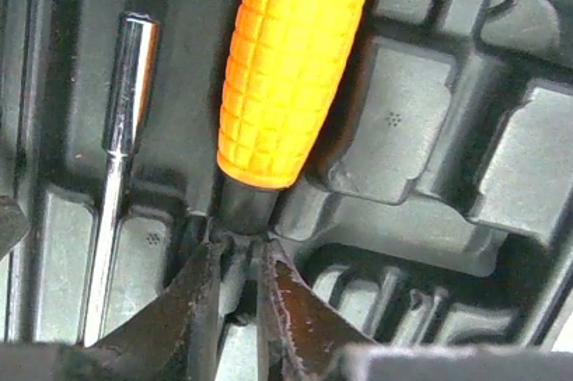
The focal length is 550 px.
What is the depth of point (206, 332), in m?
0.104
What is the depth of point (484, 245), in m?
0.139
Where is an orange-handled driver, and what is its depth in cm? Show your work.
Position in the image: (293, 37)
Edge pixels: (226, 54), (338, 88)
Size in the image = √((338 − 226)² + (88 − 54)²) = 117 px
Physical size ≈ 2.3 cm
Distance from the camera = focal length × physical size ÷ size in the image = 550 × 2.3 ÷ 117 = 10.8 cm
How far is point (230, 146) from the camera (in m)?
0.115
